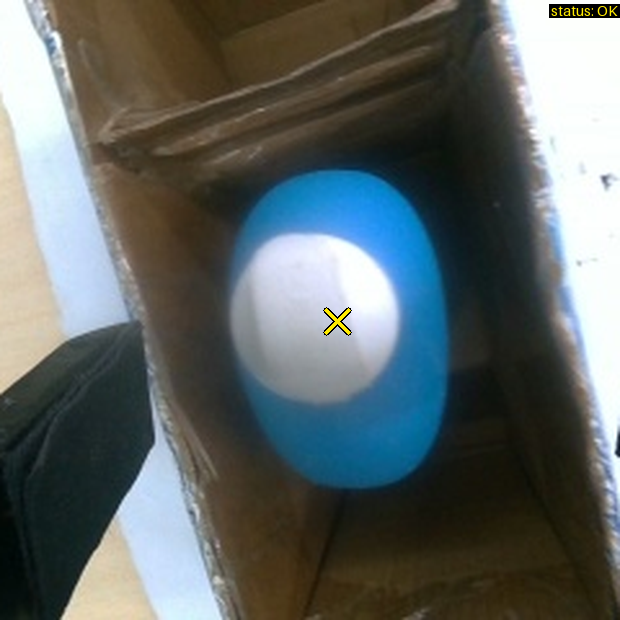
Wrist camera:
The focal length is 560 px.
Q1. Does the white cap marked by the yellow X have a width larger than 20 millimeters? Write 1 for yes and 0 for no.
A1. 1

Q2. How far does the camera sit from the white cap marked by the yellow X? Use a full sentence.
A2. The white cap marked by the yellow X sits 102 millimeters from the camera.

